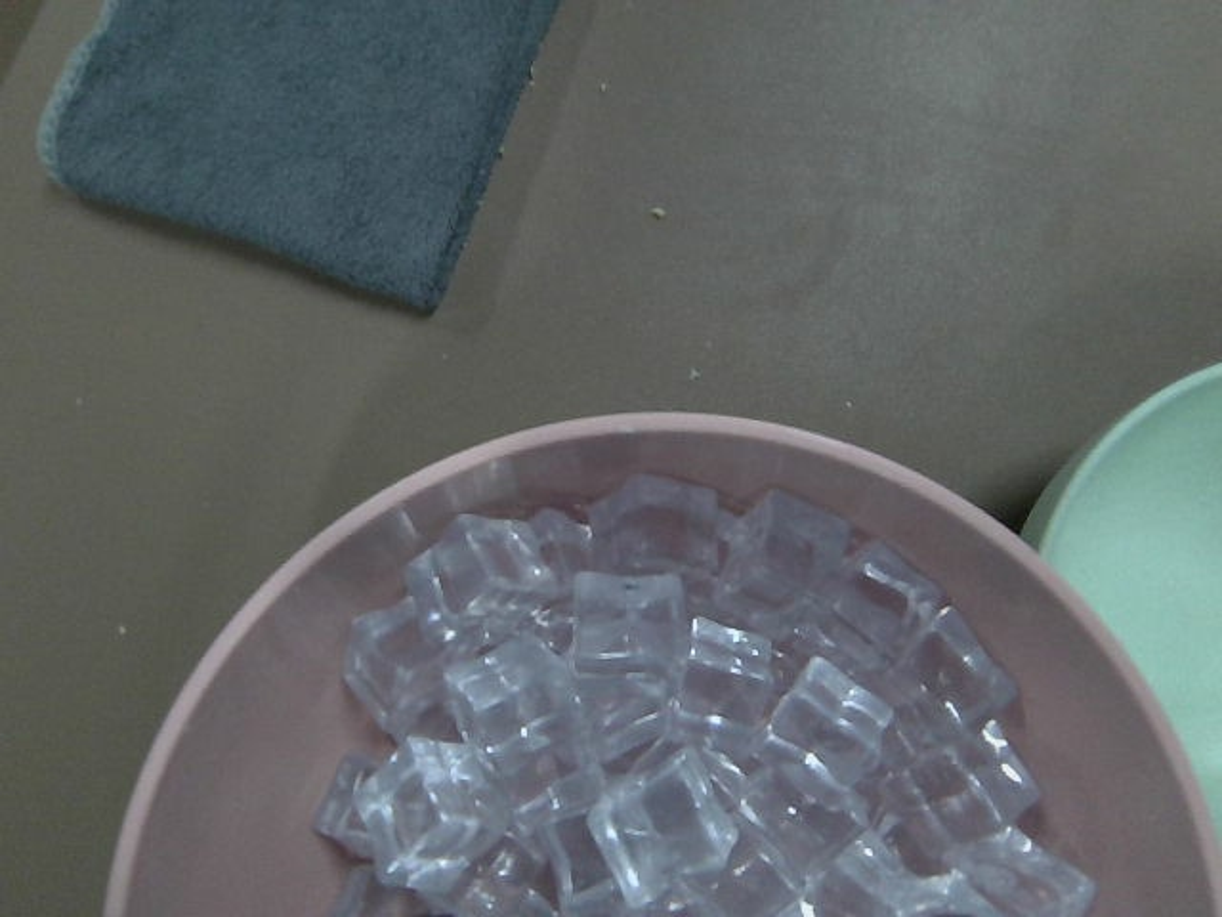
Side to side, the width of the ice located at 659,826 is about 2.7 cm.
